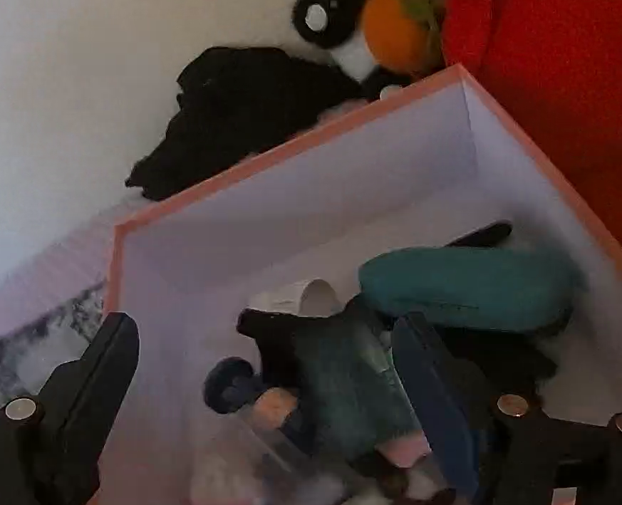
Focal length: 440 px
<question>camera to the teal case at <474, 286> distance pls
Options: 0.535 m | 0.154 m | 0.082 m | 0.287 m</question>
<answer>0.287 m</answer>
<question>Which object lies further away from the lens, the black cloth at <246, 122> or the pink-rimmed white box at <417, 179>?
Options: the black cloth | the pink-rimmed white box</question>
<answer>the black cloth</answer>
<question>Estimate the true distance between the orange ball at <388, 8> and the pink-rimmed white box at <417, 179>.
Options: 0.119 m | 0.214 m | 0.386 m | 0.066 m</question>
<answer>0.214 m</answer>
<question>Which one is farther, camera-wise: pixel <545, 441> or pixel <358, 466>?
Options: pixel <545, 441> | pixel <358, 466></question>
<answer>pixel <358, 466></answer>
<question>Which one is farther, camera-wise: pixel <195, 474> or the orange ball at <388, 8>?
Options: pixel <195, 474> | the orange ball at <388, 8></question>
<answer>the orange ball at <388, 8></answer>
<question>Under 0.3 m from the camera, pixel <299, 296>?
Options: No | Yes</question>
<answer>No</answer>
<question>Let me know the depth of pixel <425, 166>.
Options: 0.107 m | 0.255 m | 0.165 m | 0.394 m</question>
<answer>0.394 m</answer>
